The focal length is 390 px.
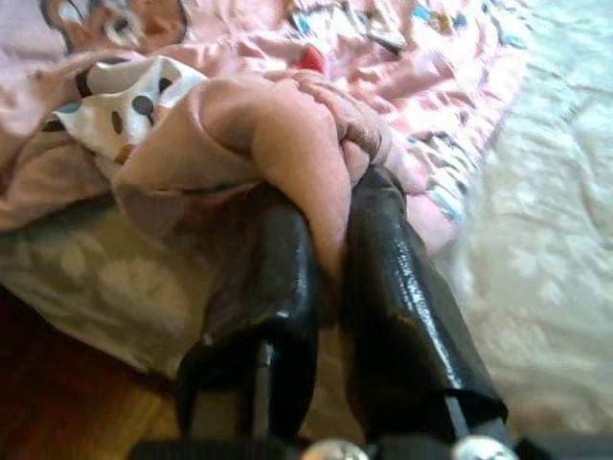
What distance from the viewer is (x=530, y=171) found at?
20.25 inches

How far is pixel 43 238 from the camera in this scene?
378mm

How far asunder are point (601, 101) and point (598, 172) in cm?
19.6

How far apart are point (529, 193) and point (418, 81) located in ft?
0.688

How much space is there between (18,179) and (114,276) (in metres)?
0.120

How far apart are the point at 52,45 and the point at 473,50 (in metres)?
0.611

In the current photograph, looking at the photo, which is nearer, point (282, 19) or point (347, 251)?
point (347, 251)

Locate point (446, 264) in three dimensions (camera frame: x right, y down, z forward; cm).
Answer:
(15.2, 3.9, 40.2)

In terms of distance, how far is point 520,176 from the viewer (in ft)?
1.657

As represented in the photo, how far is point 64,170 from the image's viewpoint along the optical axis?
344 millimetres

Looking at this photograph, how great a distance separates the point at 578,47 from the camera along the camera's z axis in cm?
74.8

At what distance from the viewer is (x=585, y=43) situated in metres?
0.764

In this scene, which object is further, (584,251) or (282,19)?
(282,19)

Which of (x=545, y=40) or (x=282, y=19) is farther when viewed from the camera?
(x=545, y=40)

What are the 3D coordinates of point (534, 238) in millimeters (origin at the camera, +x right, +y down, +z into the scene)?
(274, 12, 447)

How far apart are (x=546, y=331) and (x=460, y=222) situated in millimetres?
139

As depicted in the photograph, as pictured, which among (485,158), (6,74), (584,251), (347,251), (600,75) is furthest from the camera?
(600,75)

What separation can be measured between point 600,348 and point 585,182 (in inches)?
9.96

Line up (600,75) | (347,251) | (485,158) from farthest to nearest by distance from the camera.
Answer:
(600,75)
(485,158)
(347,251)

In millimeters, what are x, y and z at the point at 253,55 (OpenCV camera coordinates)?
(-60, -205, 448)

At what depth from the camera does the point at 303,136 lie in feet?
0.231

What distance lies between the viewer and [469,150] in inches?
19.81

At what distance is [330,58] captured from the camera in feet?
1.694
